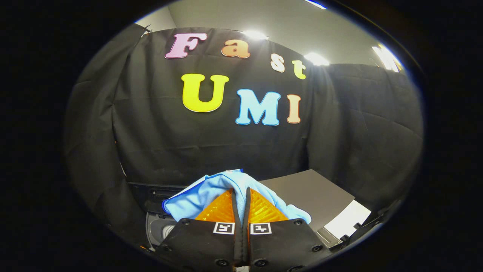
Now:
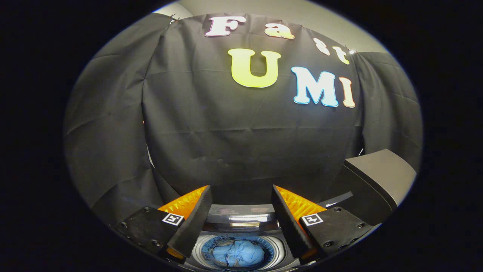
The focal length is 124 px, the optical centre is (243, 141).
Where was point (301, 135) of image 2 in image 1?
[241, 151]
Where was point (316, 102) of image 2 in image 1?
[256, 122]
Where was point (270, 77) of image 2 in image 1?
[215, 102]
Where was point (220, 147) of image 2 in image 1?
[174, 161]
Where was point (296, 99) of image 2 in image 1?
[237, 120]
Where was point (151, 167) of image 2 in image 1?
[125, 177]
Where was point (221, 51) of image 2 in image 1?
[176, 75]
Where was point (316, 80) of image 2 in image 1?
[259, 101]
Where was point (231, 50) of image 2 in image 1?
[184, 76]
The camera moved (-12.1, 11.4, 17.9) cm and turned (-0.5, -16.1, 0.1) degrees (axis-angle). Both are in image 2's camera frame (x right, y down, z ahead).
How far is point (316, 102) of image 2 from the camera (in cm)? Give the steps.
Match in image 1: (256, 122)
Lens distortion: too large to triangulate
Depth ≈ 66.7 cm
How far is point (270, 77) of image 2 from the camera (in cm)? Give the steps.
Match in image 1: (215, 102)
Lens distortion: too large to triangulate
Depth ≈ 61.3 cm
